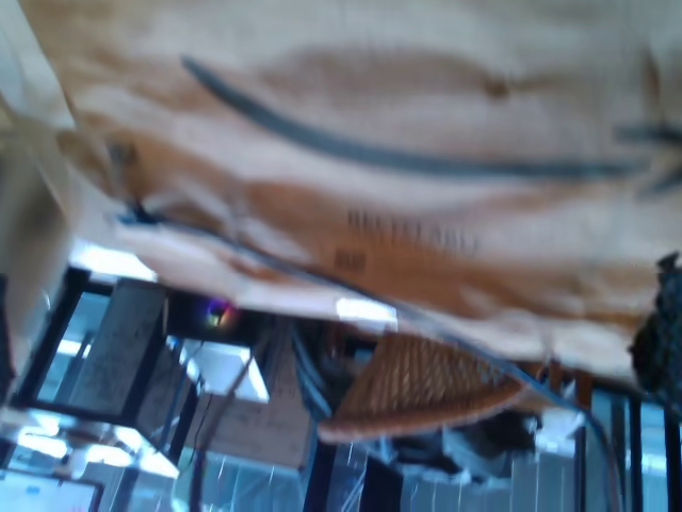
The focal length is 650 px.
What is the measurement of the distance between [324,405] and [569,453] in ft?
5.10

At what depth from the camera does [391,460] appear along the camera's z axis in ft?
6.70

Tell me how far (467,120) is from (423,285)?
16.6 centimetres

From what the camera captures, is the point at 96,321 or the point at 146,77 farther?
the point at 96,321

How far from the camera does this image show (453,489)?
2999 mm

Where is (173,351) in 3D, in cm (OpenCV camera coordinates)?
(-45.7, 25.2, 179.7)

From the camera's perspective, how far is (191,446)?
2297 mm

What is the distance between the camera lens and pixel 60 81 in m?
0.36

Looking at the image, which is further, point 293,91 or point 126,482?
point 126,482

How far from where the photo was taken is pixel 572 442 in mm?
2989

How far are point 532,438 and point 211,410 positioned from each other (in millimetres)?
1114

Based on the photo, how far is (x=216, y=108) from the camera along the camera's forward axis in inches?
14.08

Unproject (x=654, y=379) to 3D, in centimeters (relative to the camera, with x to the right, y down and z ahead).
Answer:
(6.2, 2.3, 12.9)

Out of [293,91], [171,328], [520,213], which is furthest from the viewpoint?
[171,328]

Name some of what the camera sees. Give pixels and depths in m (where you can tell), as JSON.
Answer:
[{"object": "cable", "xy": [321, 280]}, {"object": "paper", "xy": [426, 140], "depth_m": 0.350}]

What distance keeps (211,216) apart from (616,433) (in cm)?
286.8

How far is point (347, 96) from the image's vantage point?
0.33 m

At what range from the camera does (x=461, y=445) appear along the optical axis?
193.7cm
